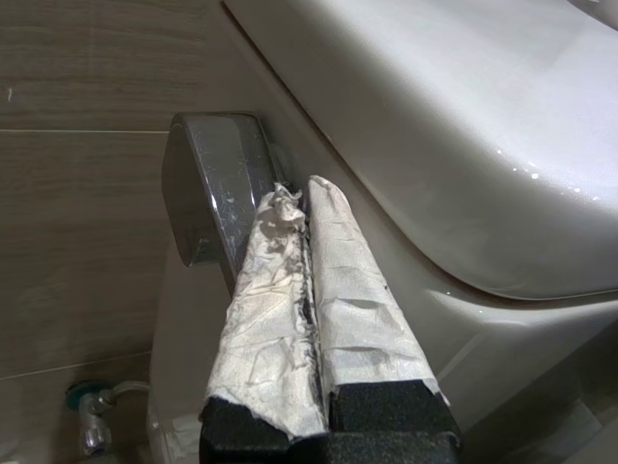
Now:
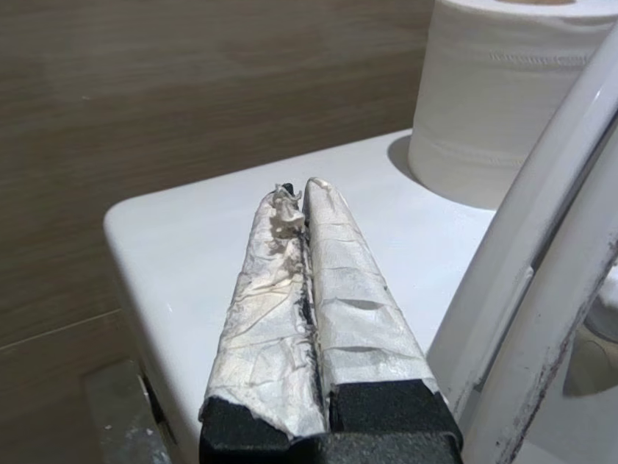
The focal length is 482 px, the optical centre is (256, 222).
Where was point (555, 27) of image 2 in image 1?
out of view
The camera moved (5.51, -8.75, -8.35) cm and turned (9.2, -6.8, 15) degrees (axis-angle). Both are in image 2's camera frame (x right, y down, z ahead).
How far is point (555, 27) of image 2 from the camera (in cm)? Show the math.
Match in image 1: out of view, so can't triangulate
Depth by eye ≈ 21.3 cm
